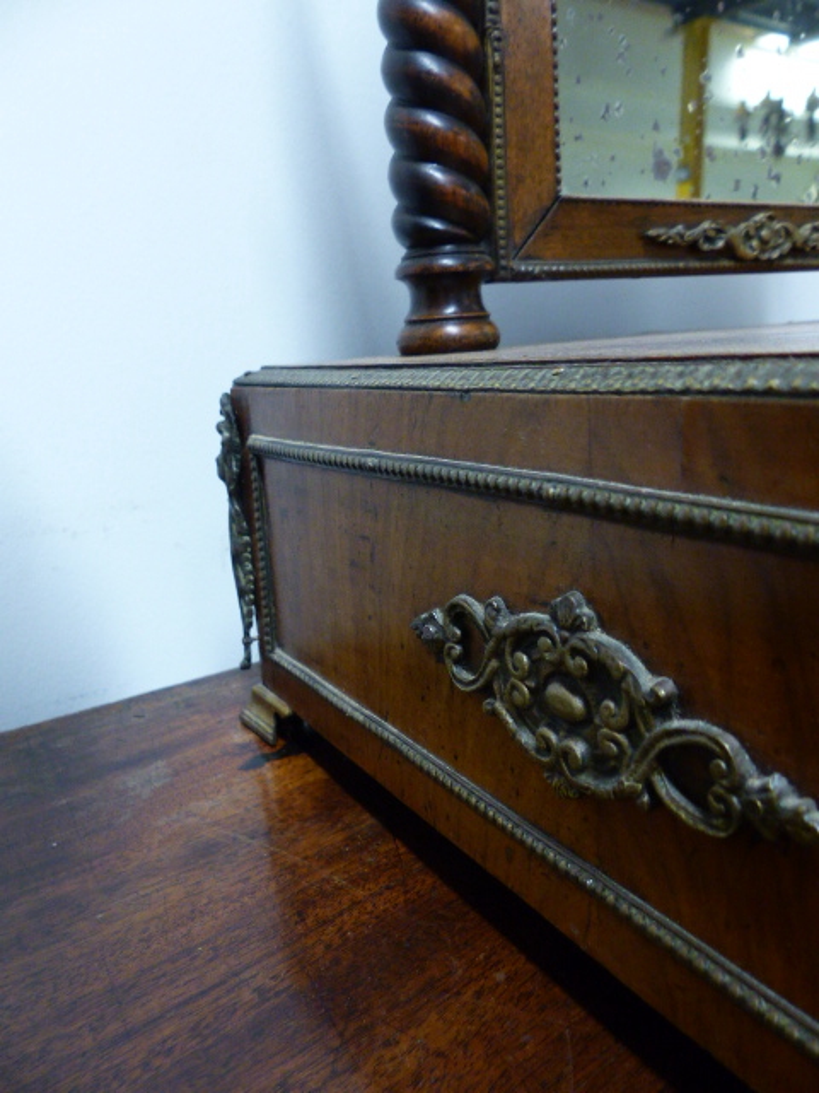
Looking at this photo, is the surface at 11,253 farther from the camera than the surface at 376,412?
yes
What depth would a depth sensor at the camera report for the surface at 52,393? Use a full sentence.
From where the picture was taken, the surface at 52,393 is about 60.1 centimetres away.
Which one's nearer, the surface at 270,77 or the turned column base? Use a full sentence.
In this photo, of the surface at 270,77 and the turned column base, the one closer to the camera is the turned column base.
